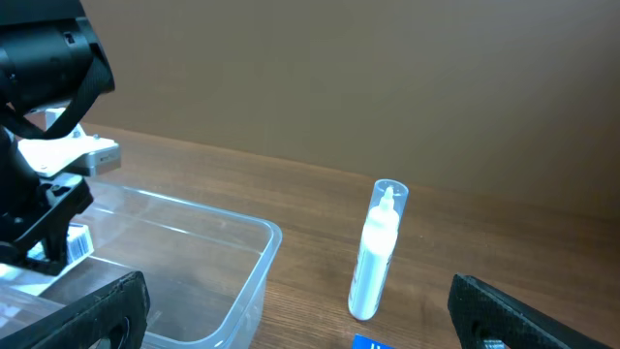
Q: gripper has to go right for the bottle near 388,200? True or false?
A: True
Q: how far do I still have to push forward to be even with the bottle near 388,200
Give it in centimeters.
A: 16.5 cm
